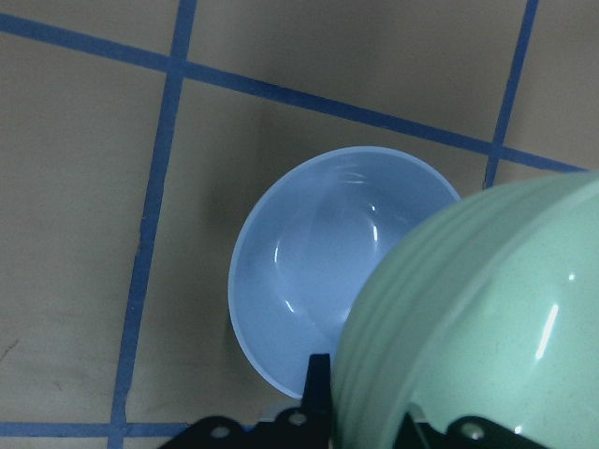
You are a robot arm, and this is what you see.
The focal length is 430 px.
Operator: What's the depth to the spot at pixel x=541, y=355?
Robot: 17.3 centimeters.
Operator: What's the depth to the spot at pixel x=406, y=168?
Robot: 25.0 centimeters.
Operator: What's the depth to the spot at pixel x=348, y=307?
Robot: 31.1 centimeters.
